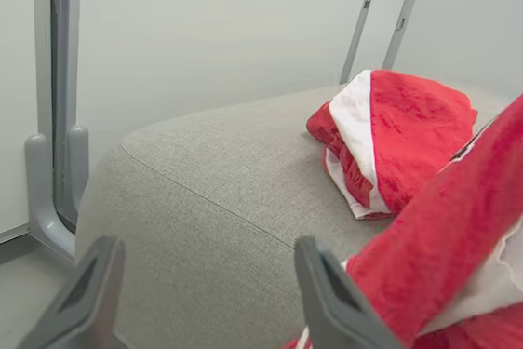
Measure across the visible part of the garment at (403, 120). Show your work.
Physical span ≈ 12.7 cm
Endpoints: (334, 183), (443, 85)
Span in pixels = √((443 − 334)² + (183 − 85)²) = 147 px
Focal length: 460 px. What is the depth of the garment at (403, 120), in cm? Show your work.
Depth = focal length × physical span / span in pixels = 460 × 12.7 / 147 = 39.7 cm
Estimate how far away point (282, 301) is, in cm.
37.5
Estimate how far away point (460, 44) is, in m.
1.350
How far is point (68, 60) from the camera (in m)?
0.714
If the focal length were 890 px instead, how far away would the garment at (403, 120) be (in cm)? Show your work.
Depth = focal length × physical span / span in pixels = 890 × 12.7 / 147 = 76.9 cm
